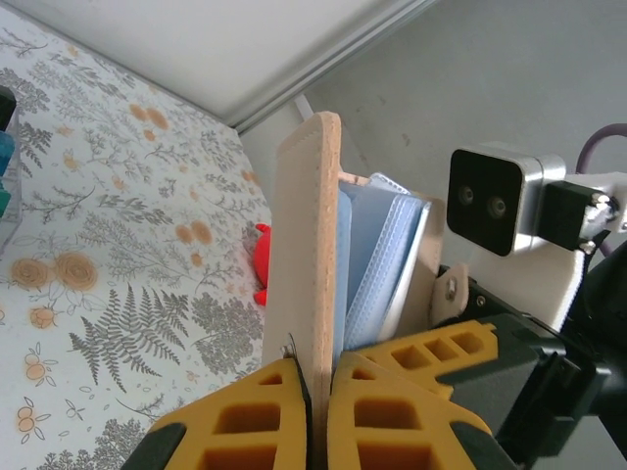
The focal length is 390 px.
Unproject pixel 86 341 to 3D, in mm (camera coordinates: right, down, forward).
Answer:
(-194, 92, 333)

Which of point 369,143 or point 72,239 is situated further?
point 369,143

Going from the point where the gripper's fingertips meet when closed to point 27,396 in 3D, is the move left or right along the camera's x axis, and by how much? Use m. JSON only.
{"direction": "left", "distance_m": 0.206}

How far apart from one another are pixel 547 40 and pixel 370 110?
0.345 meters

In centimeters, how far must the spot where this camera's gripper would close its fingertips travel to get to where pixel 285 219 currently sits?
3.9

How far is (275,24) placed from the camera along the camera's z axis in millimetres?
720

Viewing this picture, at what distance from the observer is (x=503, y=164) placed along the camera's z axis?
0.151 meters

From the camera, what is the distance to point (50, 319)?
31.6 cm

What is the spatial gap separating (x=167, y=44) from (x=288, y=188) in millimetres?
686

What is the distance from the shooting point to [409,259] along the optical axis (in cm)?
12.8

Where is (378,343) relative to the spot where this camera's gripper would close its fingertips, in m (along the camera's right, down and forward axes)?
(0.022, 0.002, 0.038)

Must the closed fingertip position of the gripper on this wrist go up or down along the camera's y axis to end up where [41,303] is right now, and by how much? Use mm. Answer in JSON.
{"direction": "down", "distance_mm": 21}

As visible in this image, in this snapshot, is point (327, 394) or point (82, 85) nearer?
point (327, 394)

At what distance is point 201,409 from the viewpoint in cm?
6.7

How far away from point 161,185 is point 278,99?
0.433m

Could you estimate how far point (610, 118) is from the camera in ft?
2.180

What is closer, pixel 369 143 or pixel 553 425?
pixel 553 425

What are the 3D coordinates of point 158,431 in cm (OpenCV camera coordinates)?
(-2.4, 3.1, 6.1)

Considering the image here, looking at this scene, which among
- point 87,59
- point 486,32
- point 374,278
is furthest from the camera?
point 486,32

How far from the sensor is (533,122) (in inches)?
28.02

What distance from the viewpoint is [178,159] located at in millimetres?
603

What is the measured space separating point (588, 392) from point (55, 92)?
0.546 metres

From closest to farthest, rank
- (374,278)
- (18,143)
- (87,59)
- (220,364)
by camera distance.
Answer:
(374,278), (18,143), (220,364), (87,59)

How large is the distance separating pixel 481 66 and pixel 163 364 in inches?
30.00

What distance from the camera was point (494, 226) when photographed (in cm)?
16.1

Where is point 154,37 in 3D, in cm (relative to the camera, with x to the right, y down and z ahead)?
(-25.5, -32.5, 62.9)

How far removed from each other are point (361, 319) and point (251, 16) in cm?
70.0
